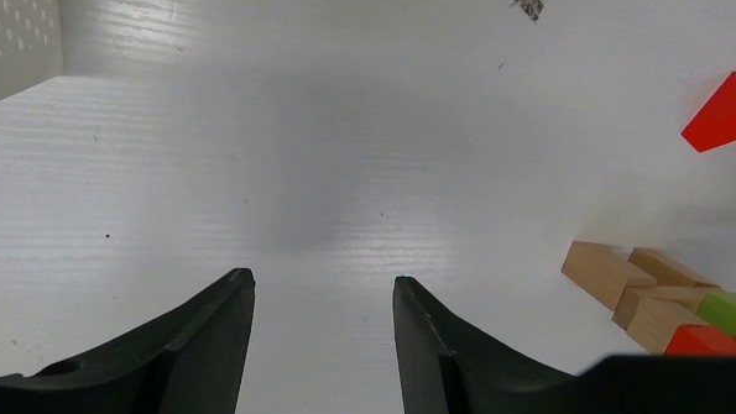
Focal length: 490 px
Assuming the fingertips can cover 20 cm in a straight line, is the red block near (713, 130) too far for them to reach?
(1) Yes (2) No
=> (1) Yes
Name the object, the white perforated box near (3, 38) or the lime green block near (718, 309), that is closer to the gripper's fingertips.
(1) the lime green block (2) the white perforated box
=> (2) the white perforated box
